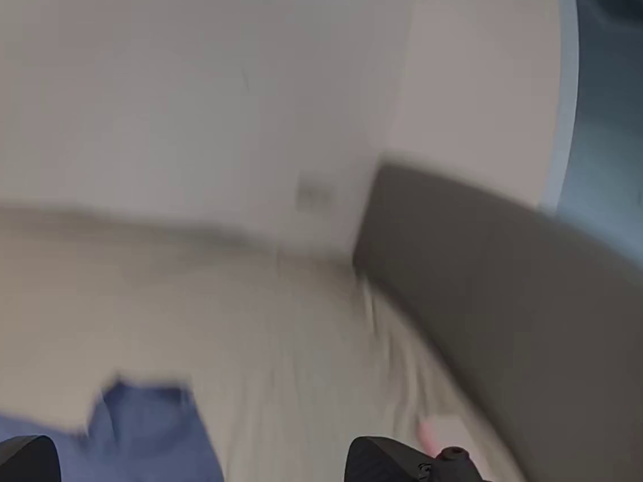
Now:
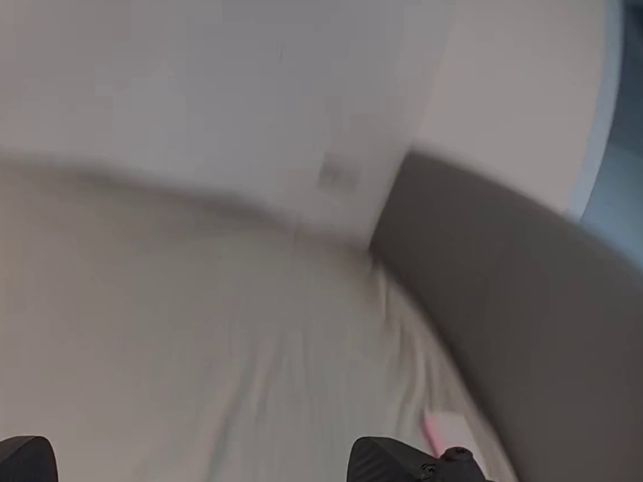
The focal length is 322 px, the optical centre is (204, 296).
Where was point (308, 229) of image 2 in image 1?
[290, 250]
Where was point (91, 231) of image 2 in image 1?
[82, 274]
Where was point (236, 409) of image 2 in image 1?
[239, 435]
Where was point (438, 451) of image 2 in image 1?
[434, 451]
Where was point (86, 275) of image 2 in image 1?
[83, 319]
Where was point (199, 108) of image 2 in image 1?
[175, 142]
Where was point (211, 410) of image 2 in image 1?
[216, 439]
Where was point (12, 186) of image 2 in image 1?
out of view
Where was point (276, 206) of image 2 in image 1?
[257, 230]
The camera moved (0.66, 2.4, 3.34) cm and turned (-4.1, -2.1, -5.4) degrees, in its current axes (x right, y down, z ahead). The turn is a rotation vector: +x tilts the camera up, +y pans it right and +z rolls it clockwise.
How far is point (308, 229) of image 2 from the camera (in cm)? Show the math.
Match in image 1: (290, 250)
Lens distortion: small
Corrected for the turn = (290, 250) rotated by (4.1, 2.1, 5.4) degrees = (309, 235)
Disparity in y = 235 - 229 = 6 px, too small to triangulate
Depth by eye: about 137.2 cm
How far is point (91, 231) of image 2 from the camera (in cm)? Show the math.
Match in image 1: (82, 274)
Lens distortion: small
Corrected for the turn = (82, 274) rotated by (4.1, 2.1, 5.4) degrees = (98, 240)
Disparity in y = 240 - 231 = 9 px, too small to triangulate
Depth by eye: about 85.5 cm
